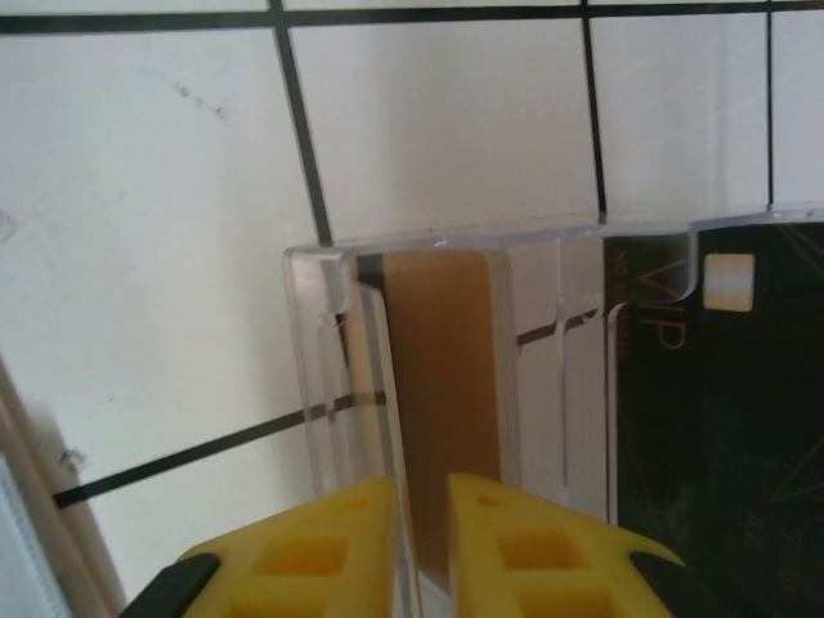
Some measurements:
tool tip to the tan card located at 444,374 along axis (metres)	0.02
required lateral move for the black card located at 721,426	right
